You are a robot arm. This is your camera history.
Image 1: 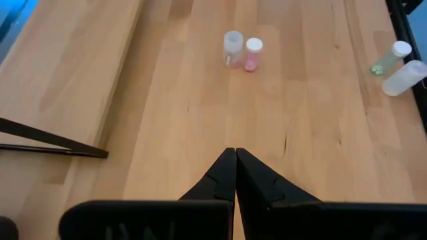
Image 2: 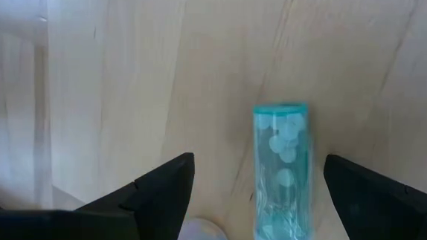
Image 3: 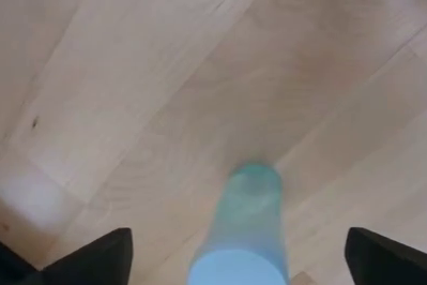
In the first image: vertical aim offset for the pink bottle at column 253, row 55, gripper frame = up by 3.8 centimetres
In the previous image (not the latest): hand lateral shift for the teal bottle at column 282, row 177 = right by 0.7 centimetres
